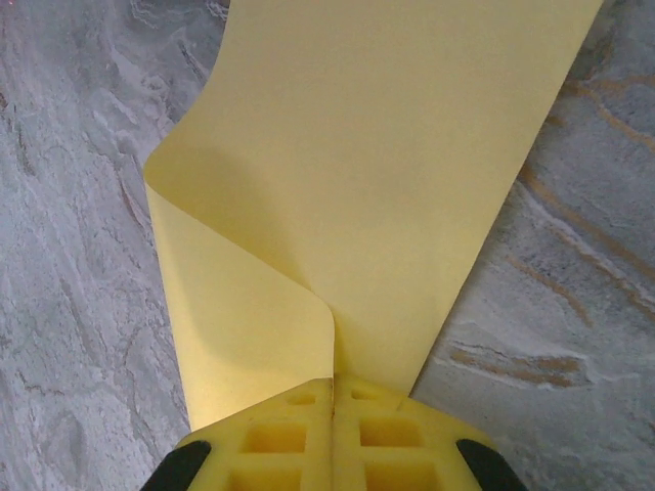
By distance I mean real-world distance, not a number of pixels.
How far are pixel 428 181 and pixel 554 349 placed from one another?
0.040 m

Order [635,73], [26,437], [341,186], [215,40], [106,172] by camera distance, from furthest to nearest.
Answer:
[26,437]
[106,172]
[215,40]
[341,186]
[635,73]

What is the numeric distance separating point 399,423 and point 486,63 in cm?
7.0

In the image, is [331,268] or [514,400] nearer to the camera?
[514,400]

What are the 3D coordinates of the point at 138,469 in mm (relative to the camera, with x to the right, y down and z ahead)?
(-67, 79, 140)

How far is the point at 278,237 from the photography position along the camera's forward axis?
0.349 feet

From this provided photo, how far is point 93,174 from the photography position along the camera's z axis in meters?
0.163

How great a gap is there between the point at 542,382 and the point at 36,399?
21.2cm

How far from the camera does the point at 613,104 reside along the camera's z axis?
0.228 ft

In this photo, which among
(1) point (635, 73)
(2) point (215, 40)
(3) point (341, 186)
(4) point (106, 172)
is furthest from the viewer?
(4) point (106, 172)

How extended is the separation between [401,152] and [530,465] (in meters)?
0.067

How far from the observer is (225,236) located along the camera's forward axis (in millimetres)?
117

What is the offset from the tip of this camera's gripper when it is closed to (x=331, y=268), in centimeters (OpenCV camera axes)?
(-0.1, -3.0, 0.3)

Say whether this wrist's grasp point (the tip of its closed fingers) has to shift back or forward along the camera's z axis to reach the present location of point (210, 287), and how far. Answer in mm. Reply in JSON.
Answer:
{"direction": "forward", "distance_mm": 26}

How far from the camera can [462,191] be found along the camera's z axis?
81 millimetres

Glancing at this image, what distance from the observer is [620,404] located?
6.8 cm

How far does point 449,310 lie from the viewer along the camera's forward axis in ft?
0.274

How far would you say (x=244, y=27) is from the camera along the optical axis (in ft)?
0.382

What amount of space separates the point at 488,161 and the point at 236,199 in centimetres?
6.9

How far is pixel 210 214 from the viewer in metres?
0.121

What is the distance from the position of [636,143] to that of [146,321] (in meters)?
0.144

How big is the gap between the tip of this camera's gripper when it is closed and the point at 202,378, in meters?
0.048

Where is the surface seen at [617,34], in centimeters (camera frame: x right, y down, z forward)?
(5.1, -3.7, 7.0)

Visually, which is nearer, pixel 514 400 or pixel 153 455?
pixel 514 400

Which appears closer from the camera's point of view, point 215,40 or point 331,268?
point 331,268

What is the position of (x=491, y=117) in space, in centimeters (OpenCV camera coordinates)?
(3.2, -2.5, 7.8)

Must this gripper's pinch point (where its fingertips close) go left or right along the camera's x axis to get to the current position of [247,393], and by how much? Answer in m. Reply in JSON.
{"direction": "left", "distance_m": 0.024}
